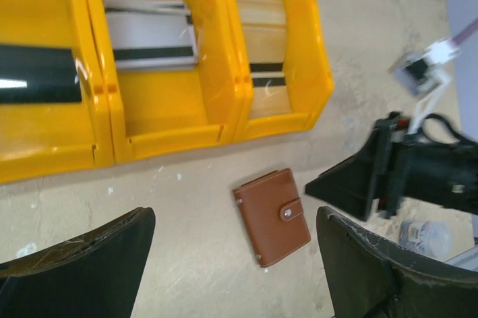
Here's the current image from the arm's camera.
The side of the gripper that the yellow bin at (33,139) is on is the left.
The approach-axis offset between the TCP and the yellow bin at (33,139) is 4 in.
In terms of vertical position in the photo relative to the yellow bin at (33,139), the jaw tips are further down.
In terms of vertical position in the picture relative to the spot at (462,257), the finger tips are further up.
